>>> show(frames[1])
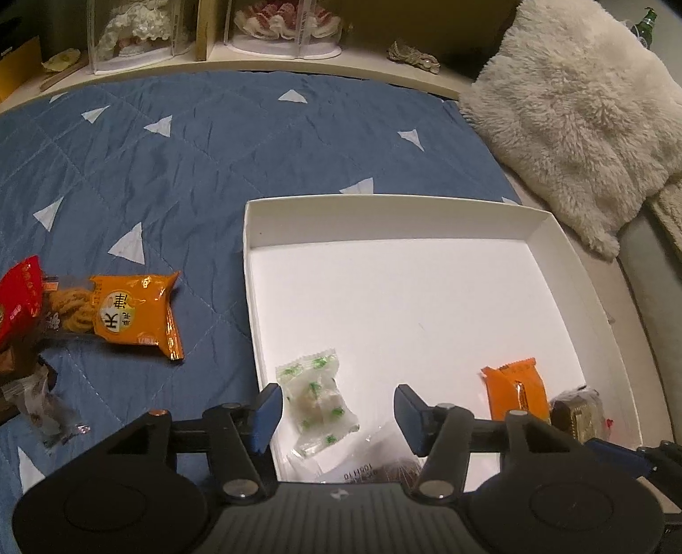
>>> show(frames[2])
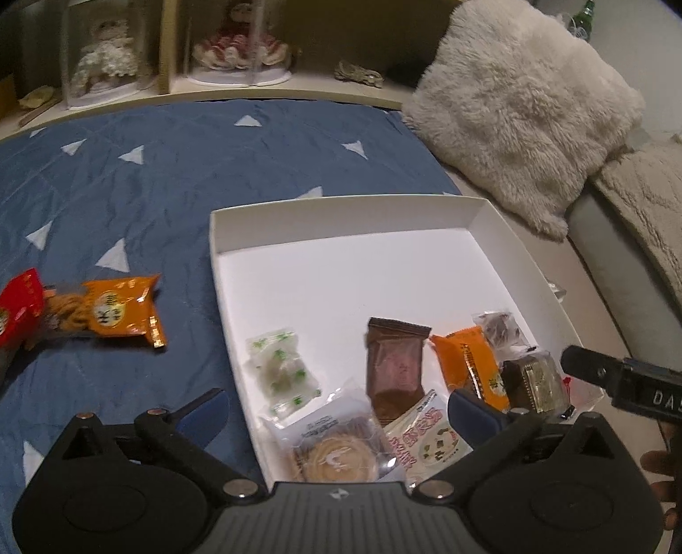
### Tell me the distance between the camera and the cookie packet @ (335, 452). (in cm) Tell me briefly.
Looks like 18.6 centimeters.

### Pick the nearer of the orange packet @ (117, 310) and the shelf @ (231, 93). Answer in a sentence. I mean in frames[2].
The orange packet is closer.

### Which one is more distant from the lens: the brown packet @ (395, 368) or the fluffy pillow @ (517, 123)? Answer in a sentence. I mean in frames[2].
The fluffy pillow is more distant.

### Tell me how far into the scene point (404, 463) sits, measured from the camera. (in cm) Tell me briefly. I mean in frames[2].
20.4 centimeters.

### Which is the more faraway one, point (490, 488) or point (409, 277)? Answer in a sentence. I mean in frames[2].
It's point (409, 277).

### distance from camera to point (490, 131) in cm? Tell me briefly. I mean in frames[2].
Around 44.6 centimeters.

